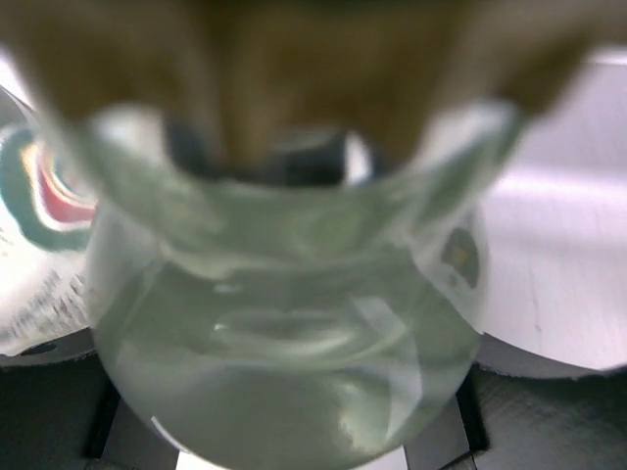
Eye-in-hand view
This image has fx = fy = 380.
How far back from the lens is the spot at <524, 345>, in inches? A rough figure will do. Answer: 6 inches
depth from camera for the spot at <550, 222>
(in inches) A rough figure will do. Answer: 7 inches
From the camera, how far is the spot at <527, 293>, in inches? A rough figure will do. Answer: 7 inches
